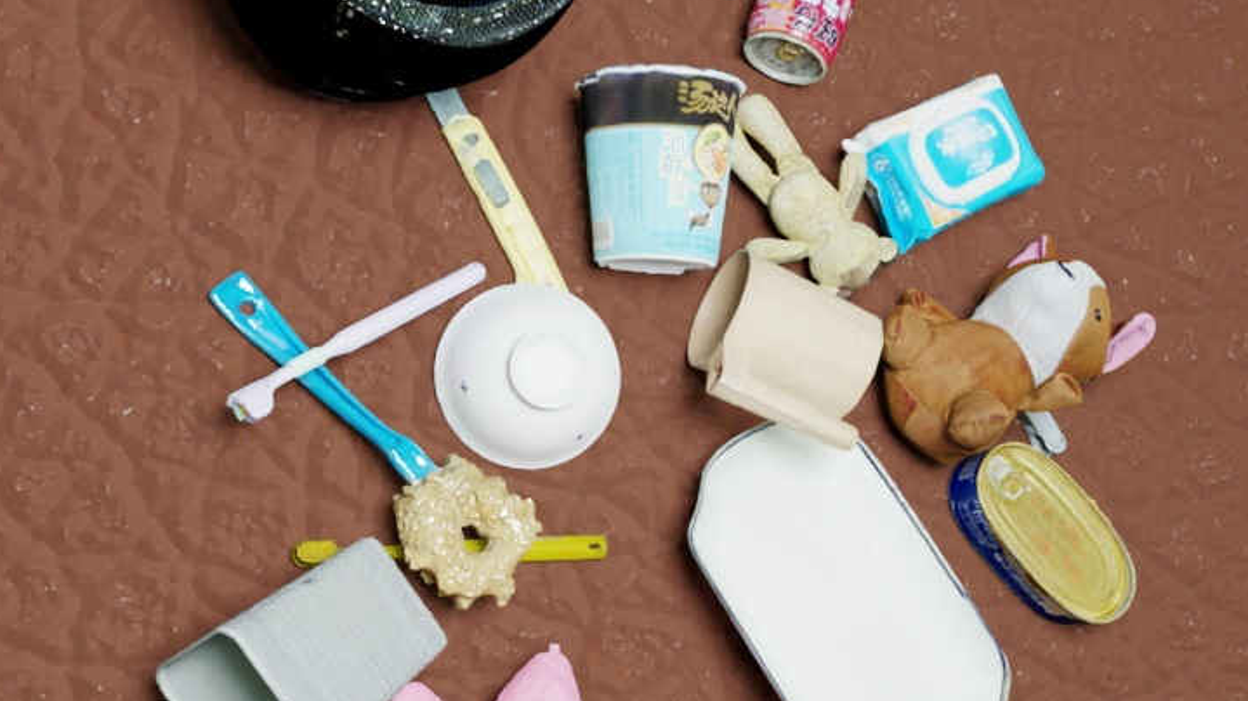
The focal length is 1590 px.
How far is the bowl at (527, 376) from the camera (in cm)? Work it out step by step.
Endpoints: (433, 376), (621, 376)
Physical span ≈ 11.5 cm
Span in the image = 621 − 433 = 188 px
Depth = focal length × physical span ÷ span in the image = 1590 × 11.5 ÷ 188 = 97.3 cm
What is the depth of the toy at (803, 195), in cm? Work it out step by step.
Endpoints: (730, 156), (896, 257)
Physical span ≈ 13.3 cm
Span in the image = √((896 − 730)² + (257 − 156)²) = 194 px
Depth = focal length × physical span ÷ span in the image = 1590 × 13.3 ÷ 194 = 109.0 cm
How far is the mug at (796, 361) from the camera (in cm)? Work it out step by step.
Endpoints: (697, 310), (871, 384)
Physical span ≈ 12.2 cm
Span in the image = √((871 − 697)² + (384 − 310)²) = 189 px
Depth = focal length × physical span ÷ span in the image = 1590 × 12.2 ÷ 189 = 102.6 cm
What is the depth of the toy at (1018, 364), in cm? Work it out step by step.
Endpoints: (902, 438), (1146, 313)
Physical span ≈ 19.0 cm
Span in the image = √((1146 − 902)² + (438 − 313)²) = 274 px
Depth = focal length × physical span ÷ span in the image = 1590 × 19.0 ÷ 274 = 110.3 cm
